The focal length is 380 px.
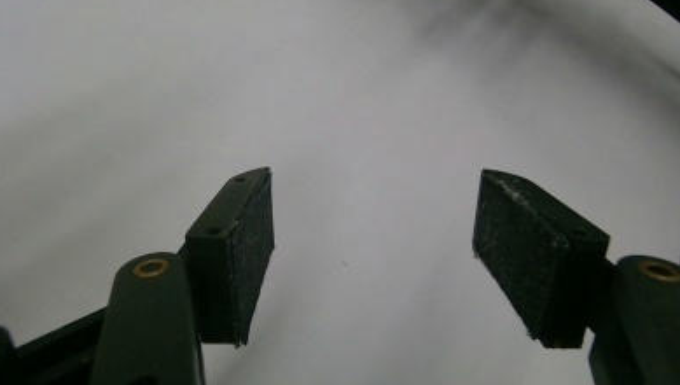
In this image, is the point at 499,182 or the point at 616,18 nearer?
the point at 499,182

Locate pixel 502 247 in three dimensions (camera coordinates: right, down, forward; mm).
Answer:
(39, 13, 92)

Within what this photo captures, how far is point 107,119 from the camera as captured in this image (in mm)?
162

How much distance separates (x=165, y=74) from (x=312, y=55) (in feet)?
0.26

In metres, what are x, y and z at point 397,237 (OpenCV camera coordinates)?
(0.028, 0.021, 0.183)

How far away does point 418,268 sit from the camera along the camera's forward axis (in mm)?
179

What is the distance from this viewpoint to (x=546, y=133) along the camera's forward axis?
0.823 feet

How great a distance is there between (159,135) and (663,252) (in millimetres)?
298

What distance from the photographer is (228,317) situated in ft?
0.24

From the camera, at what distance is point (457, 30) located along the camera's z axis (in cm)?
26.8

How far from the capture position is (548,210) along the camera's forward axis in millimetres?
82

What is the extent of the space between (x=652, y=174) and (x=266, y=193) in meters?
0.29

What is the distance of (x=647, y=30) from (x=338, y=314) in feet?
1.34

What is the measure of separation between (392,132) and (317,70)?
54 millimetres

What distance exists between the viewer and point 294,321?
15.2 cm

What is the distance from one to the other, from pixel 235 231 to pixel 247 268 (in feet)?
0.04

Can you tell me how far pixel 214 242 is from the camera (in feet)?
0.23

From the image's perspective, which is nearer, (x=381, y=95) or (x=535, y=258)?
(x=535, y=258)

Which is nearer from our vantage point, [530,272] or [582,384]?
[530,272]

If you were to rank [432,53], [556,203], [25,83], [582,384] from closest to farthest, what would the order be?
[556,203]
[25,83]
[582,384]
[432,53]

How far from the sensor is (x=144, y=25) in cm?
18.9

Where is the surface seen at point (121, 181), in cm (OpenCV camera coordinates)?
(-8.9, -0.5, 15.4)

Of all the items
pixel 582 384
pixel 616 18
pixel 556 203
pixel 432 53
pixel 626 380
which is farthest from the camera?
pixel 616 18
